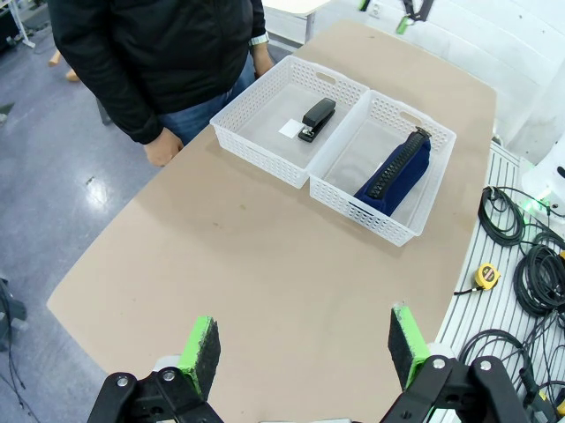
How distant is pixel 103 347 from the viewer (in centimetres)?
43.2

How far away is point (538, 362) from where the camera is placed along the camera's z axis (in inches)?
21.53

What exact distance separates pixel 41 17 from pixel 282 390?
4.594 meters

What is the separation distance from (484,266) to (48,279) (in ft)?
6.037

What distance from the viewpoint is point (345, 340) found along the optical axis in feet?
1.515

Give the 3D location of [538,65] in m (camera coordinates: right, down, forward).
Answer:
(1.434, -0.832, 1.203)

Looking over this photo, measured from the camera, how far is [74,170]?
1.664 metres

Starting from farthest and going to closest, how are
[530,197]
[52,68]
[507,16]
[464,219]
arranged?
[52,68]
[507,16]
[530,197]
[464,219]

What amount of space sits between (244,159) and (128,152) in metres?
1.430

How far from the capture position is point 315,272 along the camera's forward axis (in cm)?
51.6

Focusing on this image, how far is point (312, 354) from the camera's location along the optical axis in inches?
17.72

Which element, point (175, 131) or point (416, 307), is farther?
point (175, 131)

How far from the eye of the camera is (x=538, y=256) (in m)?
0.659

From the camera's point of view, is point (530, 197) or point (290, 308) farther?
point (530, 197)

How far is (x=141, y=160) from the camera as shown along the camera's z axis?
1719 mm

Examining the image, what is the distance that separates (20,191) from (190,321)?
6.348 feet

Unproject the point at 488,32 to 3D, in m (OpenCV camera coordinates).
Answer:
(1.162, -1.026, 1.300)

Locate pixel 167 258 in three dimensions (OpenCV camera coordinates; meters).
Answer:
(-0.193, 0.074, 0.516)

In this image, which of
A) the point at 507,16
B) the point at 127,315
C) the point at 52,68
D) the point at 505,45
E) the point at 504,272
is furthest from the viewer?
the point at 52,68

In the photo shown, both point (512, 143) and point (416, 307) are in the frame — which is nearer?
point (416, 307)

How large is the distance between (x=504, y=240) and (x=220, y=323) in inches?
29.10

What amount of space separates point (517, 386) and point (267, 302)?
2.111 ft

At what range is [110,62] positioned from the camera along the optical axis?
19.06 inches
